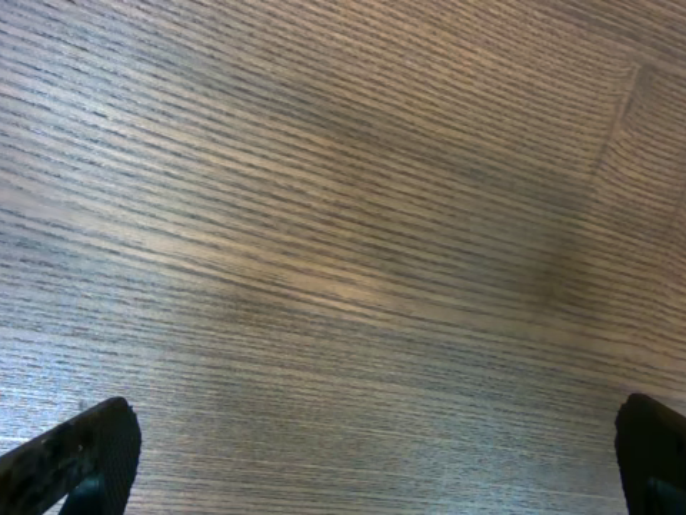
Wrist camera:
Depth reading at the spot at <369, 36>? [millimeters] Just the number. 125
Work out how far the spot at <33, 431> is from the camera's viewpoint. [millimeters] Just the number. 135
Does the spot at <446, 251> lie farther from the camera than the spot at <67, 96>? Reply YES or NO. YES.
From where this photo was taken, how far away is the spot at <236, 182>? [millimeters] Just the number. 128
